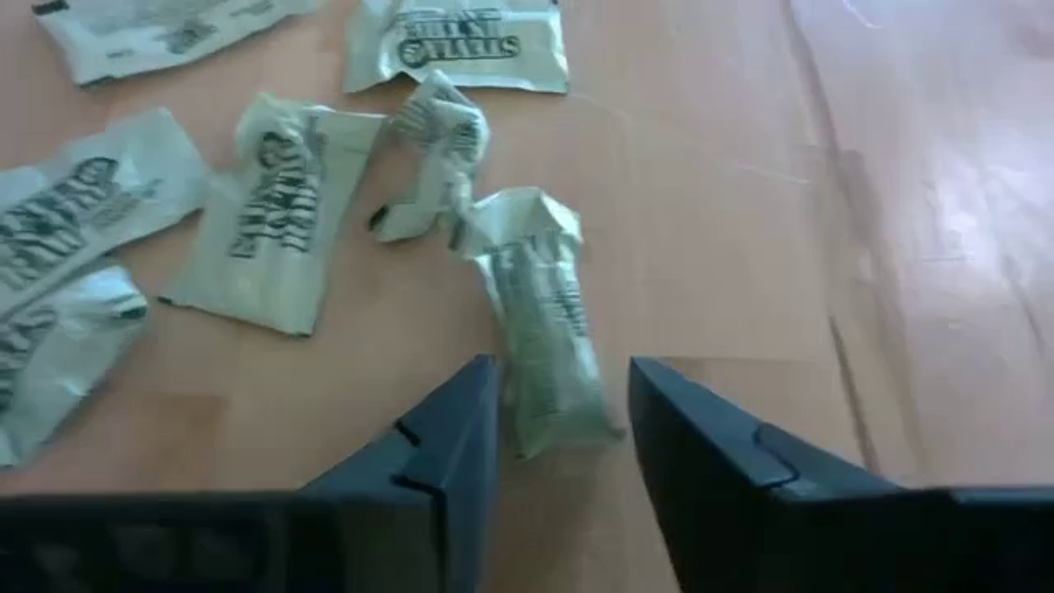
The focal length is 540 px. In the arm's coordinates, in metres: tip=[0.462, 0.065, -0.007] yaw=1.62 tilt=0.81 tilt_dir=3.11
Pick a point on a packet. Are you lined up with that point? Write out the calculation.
Packet: at (540, 322)
Where the gripper would land if lowered straight down: (575, 384)
Error right in the picture ≈ -0.007 m
Error up in the picture ≈ 0.010 m
Picture right, in the arm's axes = (cos(yaw), sin(yaw)) = (cos(1.62), sin(1.62)) = (-0.049, 0.999)
Picture up, in the arm's axes = (-sin(yaw), cos(yaw)) = (-0.999, -0.049)
Move = error right · picture right + error up · picture up = -0.007 · (-0.049, 0.999) + 0.010 · (-0.999, -0.049) = (-0.010, -0.007) m
Target = tip + move = (0.462, 0.065) + (-0.010, -0.007) = (0.452, 0.058) m
Length of the move = √((-0.010)² + (-0.007)²) = 0.012 m
Lined up (within 0.02 m)? 0.012 < 0.02, so yes
